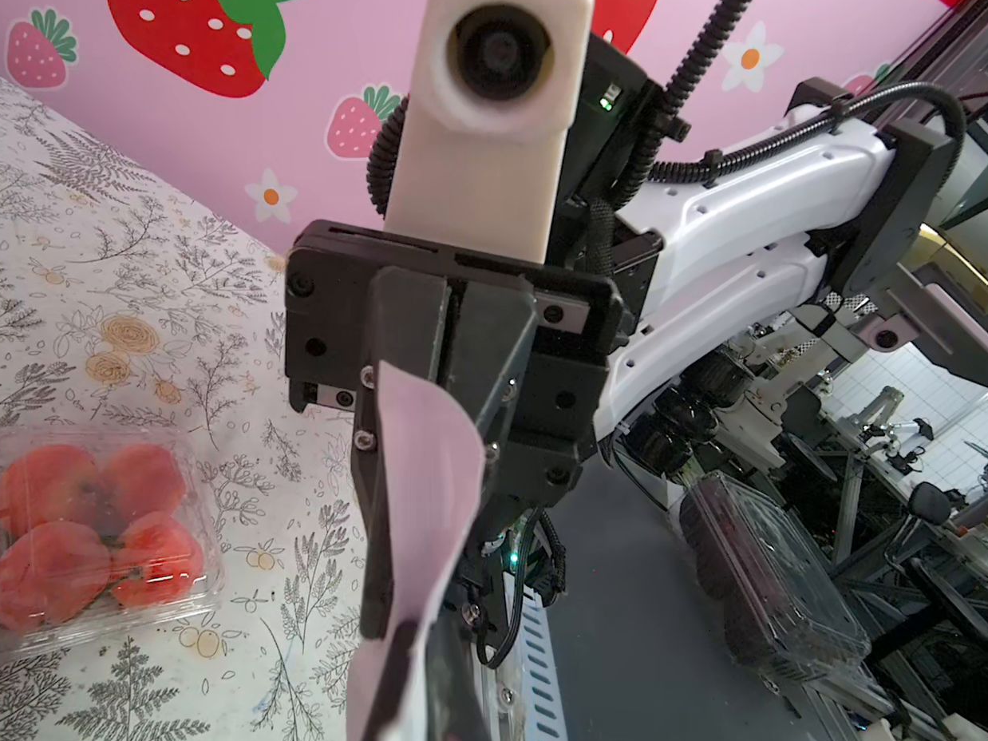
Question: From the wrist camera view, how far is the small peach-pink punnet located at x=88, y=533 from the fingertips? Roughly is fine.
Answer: 0.21 meters

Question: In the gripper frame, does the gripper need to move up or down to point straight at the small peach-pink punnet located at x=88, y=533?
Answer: down

